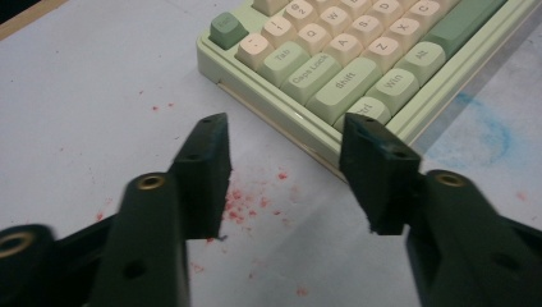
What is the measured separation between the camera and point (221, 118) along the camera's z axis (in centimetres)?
10.5

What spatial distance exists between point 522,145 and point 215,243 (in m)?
0.16

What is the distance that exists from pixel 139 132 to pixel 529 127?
0.23 m

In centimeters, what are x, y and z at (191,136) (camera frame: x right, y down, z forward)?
(-2.7, -0.6, 9.3)

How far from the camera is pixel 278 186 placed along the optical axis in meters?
0.15

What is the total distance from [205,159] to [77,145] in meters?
0.17

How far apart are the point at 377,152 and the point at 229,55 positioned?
0.391ft

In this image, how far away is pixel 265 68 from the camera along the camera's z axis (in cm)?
15.4

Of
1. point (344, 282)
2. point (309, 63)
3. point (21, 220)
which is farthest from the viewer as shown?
point (21, 220)

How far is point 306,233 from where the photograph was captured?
0.14m

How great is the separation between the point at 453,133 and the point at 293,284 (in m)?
0.12

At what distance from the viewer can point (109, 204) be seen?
6.50 inches

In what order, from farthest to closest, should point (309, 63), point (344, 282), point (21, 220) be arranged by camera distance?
point (21, 220) > point (309, 63) > point (344, 282)

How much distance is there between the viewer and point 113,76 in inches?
8.94

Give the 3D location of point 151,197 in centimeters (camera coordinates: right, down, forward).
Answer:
(-3.1, 1.2, 7.1)

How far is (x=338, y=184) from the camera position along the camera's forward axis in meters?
0.15

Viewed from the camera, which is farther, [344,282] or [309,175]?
[309,175]

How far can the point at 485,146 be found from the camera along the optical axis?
5.54 inches

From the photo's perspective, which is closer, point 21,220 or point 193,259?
point 193,259

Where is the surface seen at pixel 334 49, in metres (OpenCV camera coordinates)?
(0.035, -0.057, 0.152)

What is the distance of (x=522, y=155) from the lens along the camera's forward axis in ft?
0.44

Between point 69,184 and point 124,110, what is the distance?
2.45 inches

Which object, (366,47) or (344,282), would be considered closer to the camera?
(344,282)
